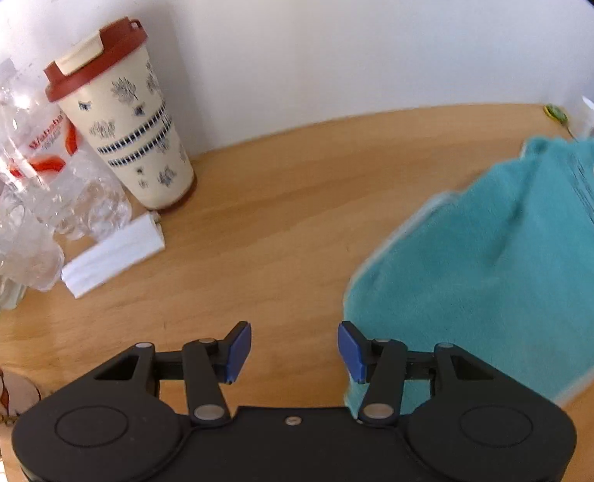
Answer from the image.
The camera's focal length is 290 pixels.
Is the spot at pixel (128, 155) farther from the camera than the spot at pixel (464, 361)? Answer yes or no.

yes

What's the as-the-crow-flies distance from the spot at pixel (483, 201) to the wooden table @ (256, 232)?

0.198 meters

Tell me how far into the scene the wooden table @ (256, 232) sits, measured from the camera.

0.242 meters

How far do you reckon the spot at pixel (329, 75) is from the spot at pixel (464, 361)?

0.281 meters

